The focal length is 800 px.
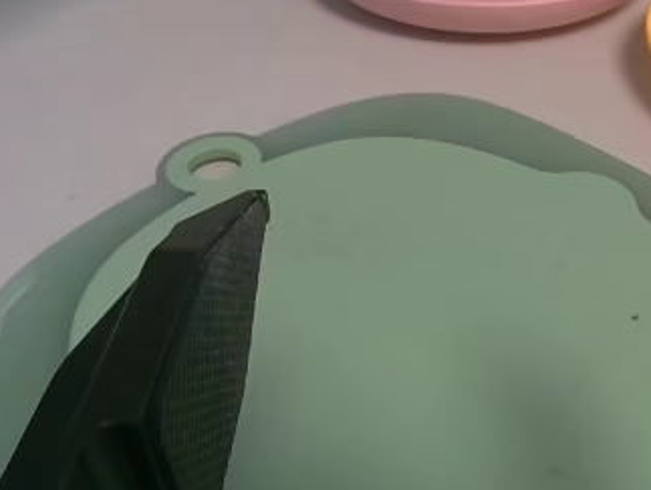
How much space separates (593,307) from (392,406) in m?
0.070

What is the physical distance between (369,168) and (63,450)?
22.3cm

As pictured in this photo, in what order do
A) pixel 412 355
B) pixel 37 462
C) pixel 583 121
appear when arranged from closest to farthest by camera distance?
pixel 37 462
pixel 412 355
pixel 583 121

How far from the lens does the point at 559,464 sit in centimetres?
19.3

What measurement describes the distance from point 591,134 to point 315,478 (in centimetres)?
17.9

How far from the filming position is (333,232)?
269 millimetres

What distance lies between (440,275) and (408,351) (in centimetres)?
3.3

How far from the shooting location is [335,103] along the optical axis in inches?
13.24

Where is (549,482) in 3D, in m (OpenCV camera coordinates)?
(0.054, 0.057, 0.190)

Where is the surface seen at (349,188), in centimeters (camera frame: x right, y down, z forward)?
(0.9, -2.1, 28.7)

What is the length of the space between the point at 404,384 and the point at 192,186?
120 millimetres

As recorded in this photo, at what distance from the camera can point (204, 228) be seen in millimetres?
111

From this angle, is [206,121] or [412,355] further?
[206,121]

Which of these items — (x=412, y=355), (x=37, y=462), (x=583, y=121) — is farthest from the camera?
(x=583, y=121)

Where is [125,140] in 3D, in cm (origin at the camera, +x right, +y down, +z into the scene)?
(-7.8, -4.2, 32.6)

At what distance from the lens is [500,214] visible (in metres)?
0.269

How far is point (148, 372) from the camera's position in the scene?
0.288 feet

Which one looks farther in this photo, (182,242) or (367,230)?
(367,230)

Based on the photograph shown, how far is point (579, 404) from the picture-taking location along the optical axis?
207 millimetres

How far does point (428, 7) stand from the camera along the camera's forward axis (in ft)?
1.168

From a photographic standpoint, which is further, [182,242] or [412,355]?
[412,355]

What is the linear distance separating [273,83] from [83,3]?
0.143 m

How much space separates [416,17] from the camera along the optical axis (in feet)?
1.201
